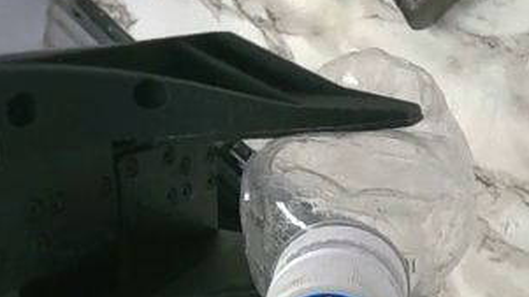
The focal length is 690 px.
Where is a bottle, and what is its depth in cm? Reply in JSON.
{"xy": [355, 220], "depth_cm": 16.6}
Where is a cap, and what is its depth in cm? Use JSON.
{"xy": [336, 296], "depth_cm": 13.0}
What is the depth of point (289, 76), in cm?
21.9
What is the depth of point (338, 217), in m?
0.166
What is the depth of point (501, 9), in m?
0.383
